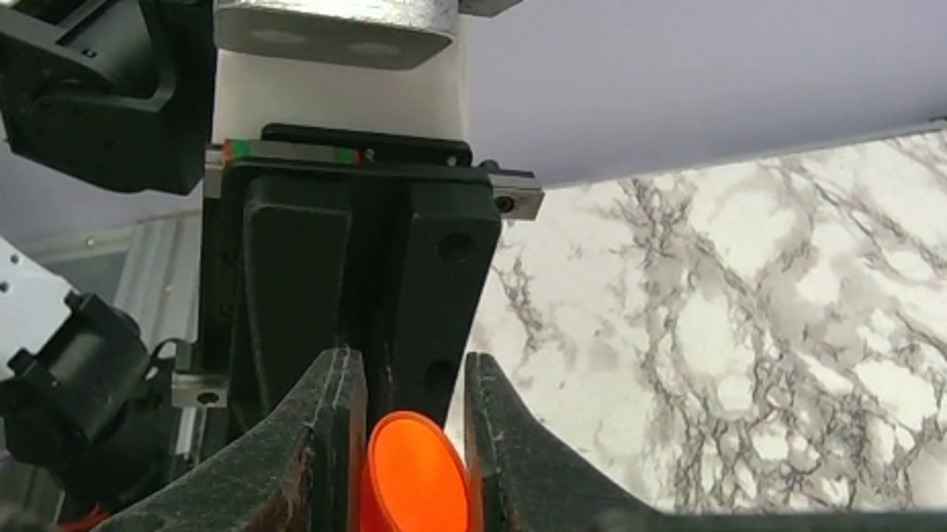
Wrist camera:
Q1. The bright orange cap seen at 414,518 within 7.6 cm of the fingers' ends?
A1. Yep.

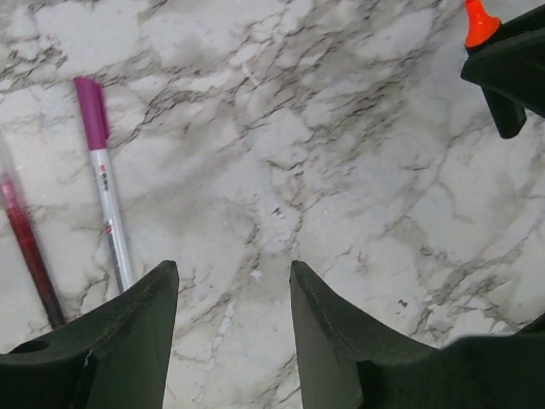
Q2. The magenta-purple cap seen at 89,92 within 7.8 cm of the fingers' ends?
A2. Nope.

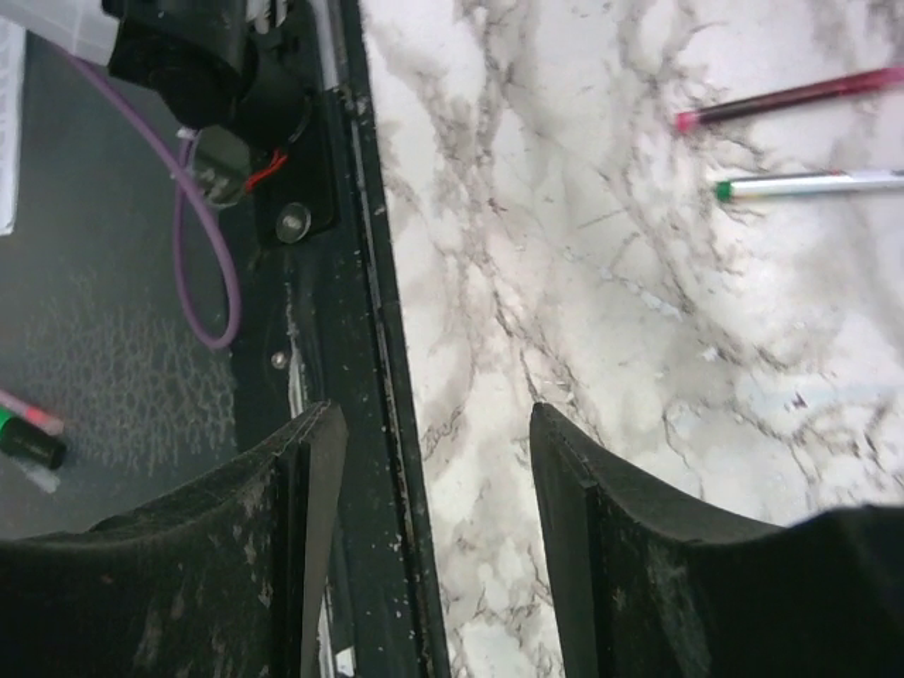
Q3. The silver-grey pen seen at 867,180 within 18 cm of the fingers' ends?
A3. Nope.

